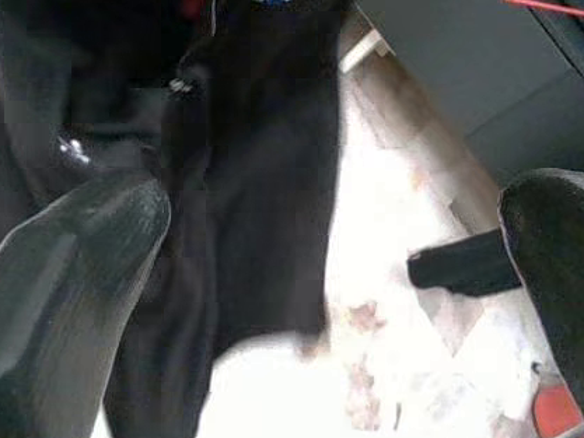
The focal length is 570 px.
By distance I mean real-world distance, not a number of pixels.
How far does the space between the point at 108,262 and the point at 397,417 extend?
3.978 ft

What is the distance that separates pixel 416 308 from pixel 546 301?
4.327 ft

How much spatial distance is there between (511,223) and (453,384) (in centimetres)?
131.8

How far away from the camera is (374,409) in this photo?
1168mm

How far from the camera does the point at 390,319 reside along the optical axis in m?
1.308

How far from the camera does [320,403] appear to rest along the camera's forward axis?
3.625ft

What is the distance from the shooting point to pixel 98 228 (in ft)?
0.240

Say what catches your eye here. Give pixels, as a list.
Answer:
- black garment (221, 123)

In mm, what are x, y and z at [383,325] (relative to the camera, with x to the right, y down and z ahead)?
(205, 242, 1288)

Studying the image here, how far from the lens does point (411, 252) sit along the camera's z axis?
1457 mm

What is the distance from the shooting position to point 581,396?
0.085 m

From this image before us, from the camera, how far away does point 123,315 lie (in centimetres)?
8.6

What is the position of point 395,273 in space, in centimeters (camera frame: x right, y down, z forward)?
(25.0, 13.4, 138.8)

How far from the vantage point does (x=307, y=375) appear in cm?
112.0
